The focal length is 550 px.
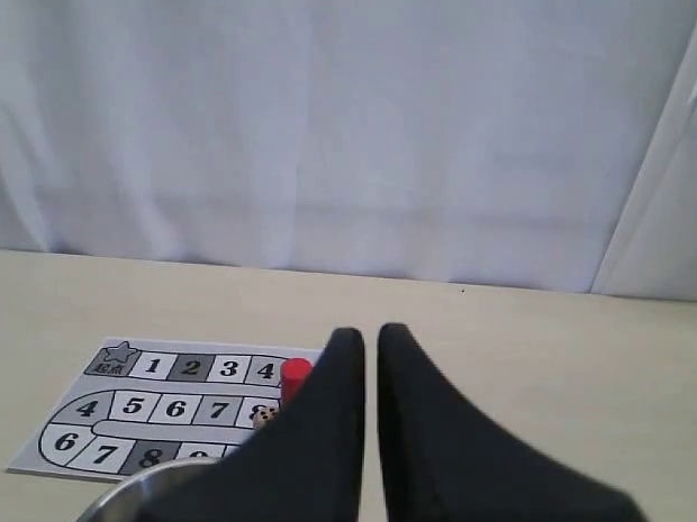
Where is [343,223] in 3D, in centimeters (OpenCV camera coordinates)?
(-0.8, -5.7, 84.7)

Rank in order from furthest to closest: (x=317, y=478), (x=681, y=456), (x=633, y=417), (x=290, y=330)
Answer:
(x=290, y=330) > (x=633, y=417) > (x=681, y=456) > (x=317, y=478)

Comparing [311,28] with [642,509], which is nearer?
[642,509]

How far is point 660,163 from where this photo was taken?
2.429 feet

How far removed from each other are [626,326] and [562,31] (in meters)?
0.41

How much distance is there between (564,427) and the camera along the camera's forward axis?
625 millimetres

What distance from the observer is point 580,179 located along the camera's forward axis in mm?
774

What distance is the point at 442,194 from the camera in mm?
806

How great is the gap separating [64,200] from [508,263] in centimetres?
69.8

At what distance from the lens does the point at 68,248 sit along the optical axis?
3.018ft

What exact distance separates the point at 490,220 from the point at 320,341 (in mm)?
311

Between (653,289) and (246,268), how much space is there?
0.63m

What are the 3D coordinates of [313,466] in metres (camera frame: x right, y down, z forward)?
(-0.004, 0.024, 0.066)

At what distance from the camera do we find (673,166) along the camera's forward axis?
741 mm

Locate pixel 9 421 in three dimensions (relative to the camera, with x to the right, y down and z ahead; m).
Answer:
(-0.359, 0.170, 0.601)

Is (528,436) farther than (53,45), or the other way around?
(53,45)

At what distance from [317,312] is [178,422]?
252 mm

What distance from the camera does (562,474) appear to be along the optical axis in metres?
0.06

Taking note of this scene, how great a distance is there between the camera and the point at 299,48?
710 millimetres

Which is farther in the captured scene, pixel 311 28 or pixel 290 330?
pixel 290 330

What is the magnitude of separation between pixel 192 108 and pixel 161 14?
124 millimetres

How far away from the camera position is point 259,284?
0.85 meters

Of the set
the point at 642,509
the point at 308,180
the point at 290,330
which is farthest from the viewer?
the point at 308,180
